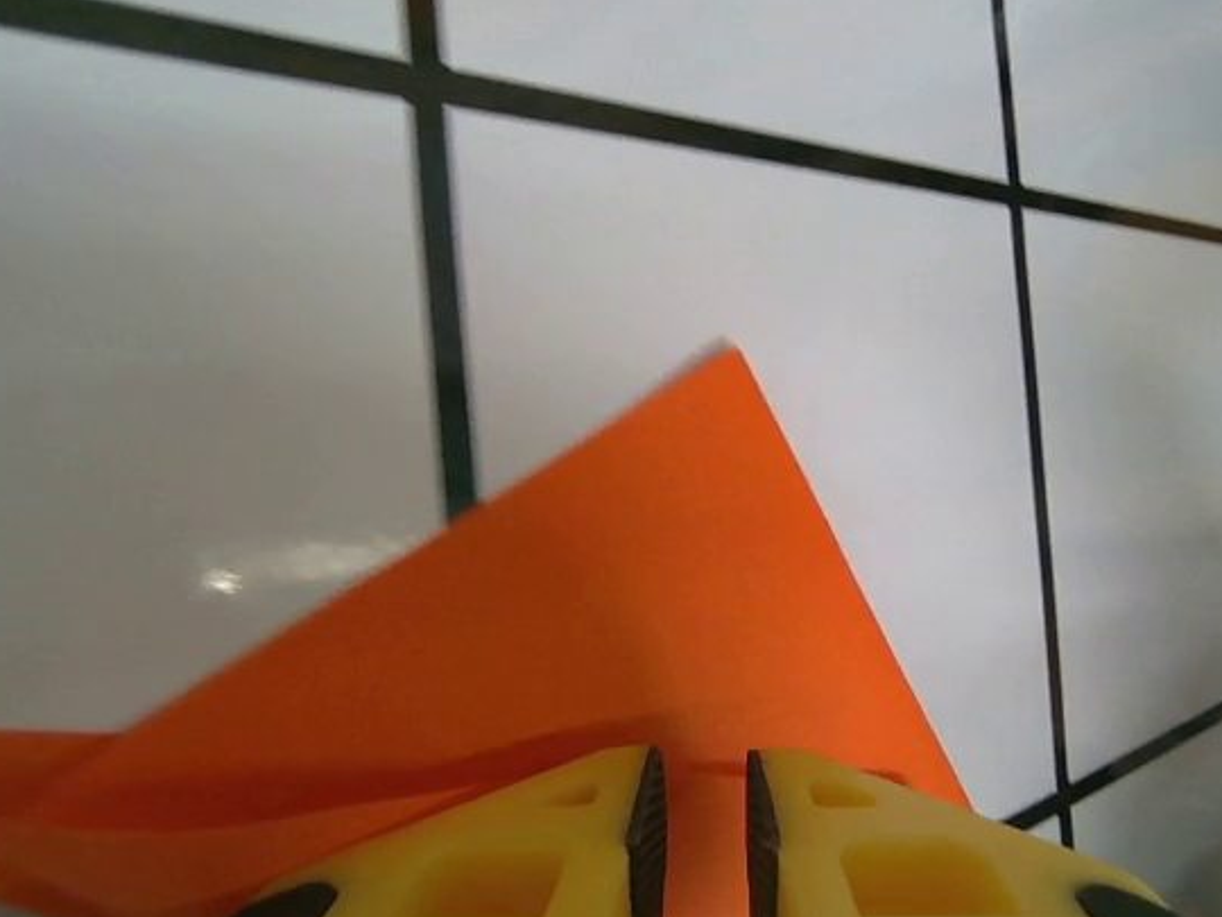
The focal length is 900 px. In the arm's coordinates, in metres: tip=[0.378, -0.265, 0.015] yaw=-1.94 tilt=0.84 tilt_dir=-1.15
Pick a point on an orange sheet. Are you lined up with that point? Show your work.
Orange sheet: pixel (657, 592)
Spot straight below the gripper: (662, 775)
Error right in the image ~ 0.000 m
Error up in the image ~ 0.020 m
Image right, in the arm's axes = (cos(yaw), sin(yaw)) = (cos(-1.94), sin(-1.94)) = (-0.361, -0.933)
Image up, in the arm's axes = (-sin(yaw), cos(yaw)) = (0.933, -0.361)
Move = error right * image right + error up * image up = 0.000 * (-0.361, -0.933) + 0.020 * (0.933, -0.361) = (0.019, -0.007) m
Goal = tip + move = (0.378, -0.265) + (0.019, -0.007) = (0.397, -0.272) m
Distance to move = sqrt(0.019**2 + (-0.007)**2) = 0.02025 m
Lined up (within 0.02 m)? 0.02025 >= 0.02, so no
